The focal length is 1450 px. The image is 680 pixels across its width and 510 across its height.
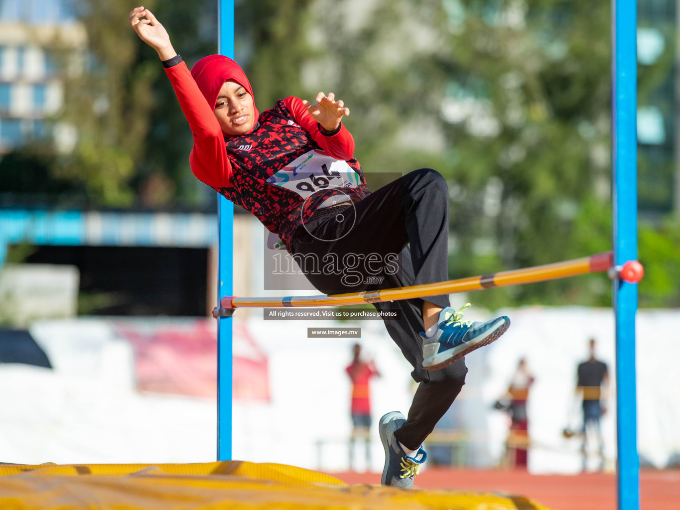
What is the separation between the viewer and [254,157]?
4.98 m

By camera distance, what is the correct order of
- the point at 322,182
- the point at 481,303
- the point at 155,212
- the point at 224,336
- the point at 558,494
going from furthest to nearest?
the point at 481,303, the point at 155,212, the point at 558,494, the point at 224,336, the point at 322,182

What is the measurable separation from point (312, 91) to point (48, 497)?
92.8 feet

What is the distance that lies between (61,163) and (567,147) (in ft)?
37.5

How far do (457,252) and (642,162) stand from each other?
339 inches

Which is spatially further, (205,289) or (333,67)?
(333,67)

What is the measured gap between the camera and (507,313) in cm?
1729

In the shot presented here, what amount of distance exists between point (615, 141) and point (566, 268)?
0.36 meters

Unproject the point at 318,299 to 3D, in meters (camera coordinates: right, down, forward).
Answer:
(-0.07, 0.14, 4.61)

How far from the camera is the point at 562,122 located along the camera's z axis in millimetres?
33901

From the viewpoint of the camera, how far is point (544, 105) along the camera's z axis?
110 feet

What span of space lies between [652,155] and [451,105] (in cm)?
1501

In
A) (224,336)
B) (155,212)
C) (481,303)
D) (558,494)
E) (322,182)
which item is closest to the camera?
(322,182)

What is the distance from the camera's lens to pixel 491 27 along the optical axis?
32955mm

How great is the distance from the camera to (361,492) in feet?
11.9

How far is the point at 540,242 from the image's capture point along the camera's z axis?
33617 millimetres

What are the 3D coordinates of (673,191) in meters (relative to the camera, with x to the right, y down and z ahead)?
(10.75, -2.05, 46.77)

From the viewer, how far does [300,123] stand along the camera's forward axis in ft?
17.3

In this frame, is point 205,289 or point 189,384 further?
point 205,289

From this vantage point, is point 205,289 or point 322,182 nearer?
point 322,182

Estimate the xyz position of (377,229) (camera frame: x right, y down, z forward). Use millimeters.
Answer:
(115, -78, 4407)

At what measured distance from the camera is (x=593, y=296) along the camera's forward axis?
116 ft

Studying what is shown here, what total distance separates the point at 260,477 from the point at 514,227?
101ft
